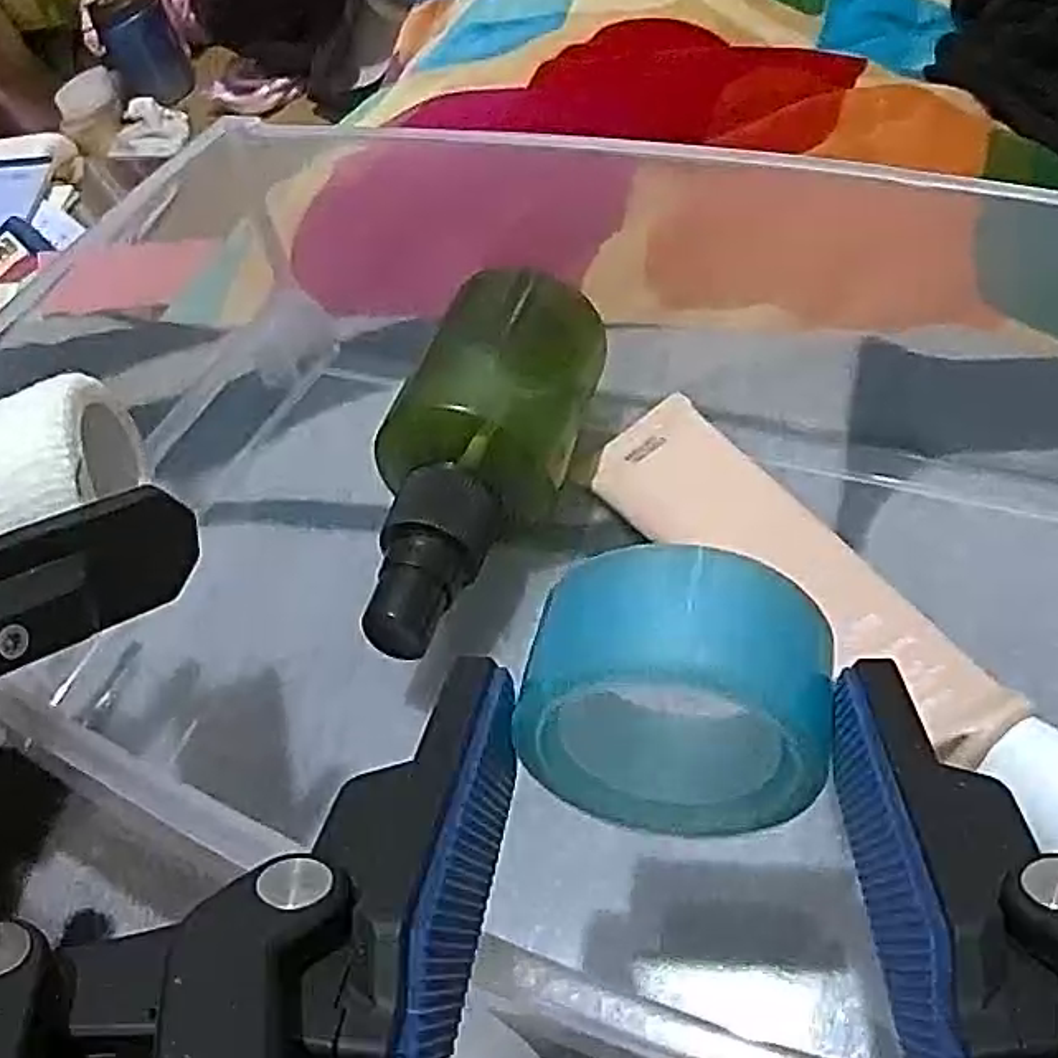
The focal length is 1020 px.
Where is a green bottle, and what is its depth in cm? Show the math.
Position in the image: (477, 436)
Opposite edges: (383, 423), (549, 506)
Span in the image = √((549 − 383)² + (506 − 423)²) = 186 px
Actual span ≈ 4.0 cm
Distance from the camera = focal length × actual span ÷ span in the image = 1020 × 4.0 ÷ 186 = 21.9 cm
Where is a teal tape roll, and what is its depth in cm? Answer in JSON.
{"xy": [679, 667], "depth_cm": 11.2}
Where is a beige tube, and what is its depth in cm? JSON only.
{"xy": [679, 481], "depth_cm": 22.5}
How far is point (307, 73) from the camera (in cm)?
92.4
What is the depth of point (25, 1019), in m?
0.055
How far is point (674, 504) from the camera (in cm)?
22.1
